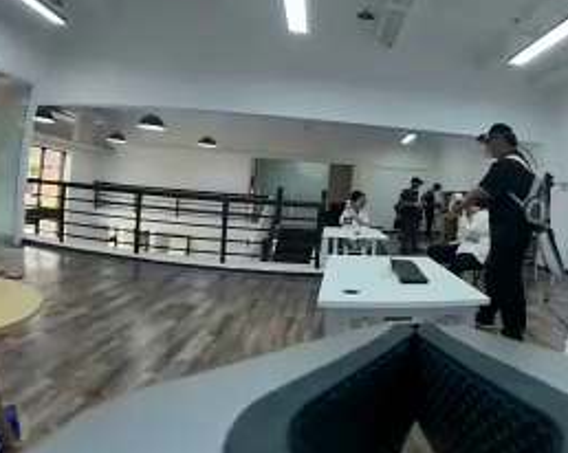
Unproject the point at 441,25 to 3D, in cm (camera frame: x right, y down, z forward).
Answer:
(189.0, -263.6, 348.3)

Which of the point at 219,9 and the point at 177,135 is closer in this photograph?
the point at 219,9

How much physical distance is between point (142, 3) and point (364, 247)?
4.550 metres

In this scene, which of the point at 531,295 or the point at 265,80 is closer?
the point at 531,295

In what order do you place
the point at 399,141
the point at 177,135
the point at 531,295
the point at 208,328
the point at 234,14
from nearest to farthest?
the point at 208,328 < the point at 531,295 < the point at 234,14 < the point at 399,141 < the point at 177,135

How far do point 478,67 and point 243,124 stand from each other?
4016mm

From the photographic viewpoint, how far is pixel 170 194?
4.890 meters

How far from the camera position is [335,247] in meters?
3.103

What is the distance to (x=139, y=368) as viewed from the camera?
2.099m

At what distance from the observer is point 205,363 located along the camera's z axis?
2224mm

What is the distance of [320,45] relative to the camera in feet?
14.309

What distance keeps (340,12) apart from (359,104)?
4.263 ft

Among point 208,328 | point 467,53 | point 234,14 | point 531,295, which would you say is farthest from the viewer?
point 234,14

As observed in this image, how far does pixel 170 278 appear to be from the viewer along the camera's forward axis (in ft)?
13.650

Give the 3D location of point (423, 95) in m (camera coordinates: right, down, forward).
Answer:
(1.922, -1.889, 4.237)

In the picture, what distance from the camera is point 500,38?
10.836 ft

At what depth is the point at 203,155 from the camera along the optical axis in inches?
237.71

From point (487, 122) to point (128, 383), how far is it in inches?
199.25

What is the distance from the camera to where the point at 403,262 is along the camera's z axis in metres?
1.585

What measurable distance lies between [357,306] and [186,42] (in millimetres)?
4798

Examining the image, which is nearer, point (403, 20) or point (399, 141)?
point (403, 20)

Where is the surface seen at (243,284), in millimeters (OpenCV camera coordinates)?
(-479, 672, 4078)

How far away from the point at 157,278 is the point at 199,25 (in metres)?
3.432
